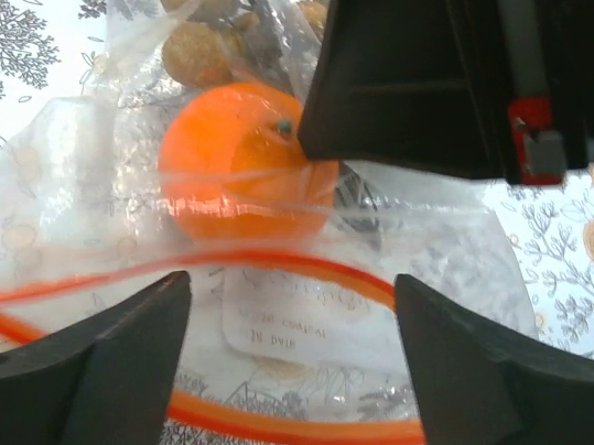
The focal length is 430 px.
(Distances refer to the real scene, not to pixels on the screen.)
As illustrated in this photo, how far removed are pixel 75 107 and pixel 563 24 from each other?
7.95 inches

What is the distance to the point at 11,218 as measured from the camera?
0.181 m

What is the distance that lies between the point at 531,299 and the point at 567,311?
0.032m

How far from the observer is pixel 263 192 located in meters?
0.152

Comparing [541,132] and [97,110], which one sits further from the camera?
[97,110]

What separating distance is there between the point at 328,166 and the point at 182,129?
2.21 inches

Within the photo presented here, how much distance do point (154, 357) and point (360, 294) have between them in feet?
0.462

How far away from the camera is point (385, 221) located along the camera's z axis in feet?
0.828

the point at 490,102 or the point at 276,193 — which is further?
the point at 276,193

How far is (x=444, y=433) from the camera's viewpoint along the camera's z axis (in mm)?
100

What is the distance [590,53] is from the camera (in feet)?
0.217

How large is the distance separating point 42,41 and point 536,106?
21.9cm

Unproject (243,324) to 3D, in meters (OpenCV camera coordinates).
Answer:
(-0.026, 0.049, 0.206)

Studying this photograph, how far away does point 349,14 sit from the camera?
0.112 m

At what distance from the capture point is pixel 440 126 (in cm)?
11.1

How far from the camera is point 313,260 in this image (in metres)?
0.229

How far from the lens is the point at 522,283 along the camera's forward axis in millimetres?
280

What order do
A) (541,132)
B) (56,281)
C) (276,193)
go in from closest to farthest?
(541,132)
(276,193)
(56,281)

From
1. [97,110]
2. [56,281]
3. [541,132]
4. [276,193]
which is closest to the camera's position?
[541,132]

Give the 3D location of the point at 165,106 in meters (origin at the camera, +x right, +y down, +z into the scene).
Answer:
(-0.067, -0.059, 0.221)

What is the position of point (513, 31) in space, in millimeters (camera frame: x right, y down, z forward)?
(38, -34, 76)

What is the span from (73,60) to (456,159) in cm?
19.0

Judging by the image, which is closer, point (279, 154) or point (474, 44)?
point (474, 44)
